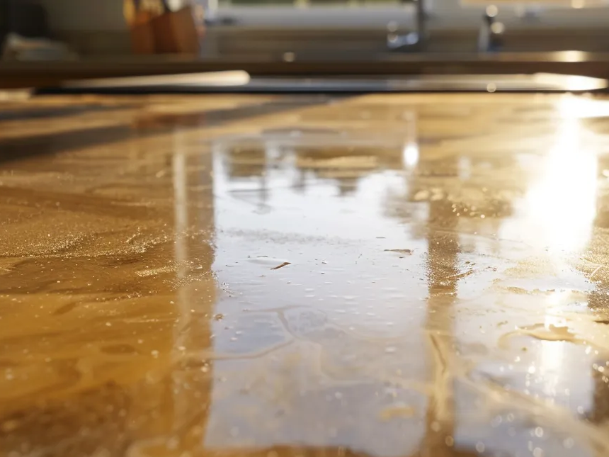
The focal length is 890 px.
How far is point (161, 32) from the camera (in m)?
3.086
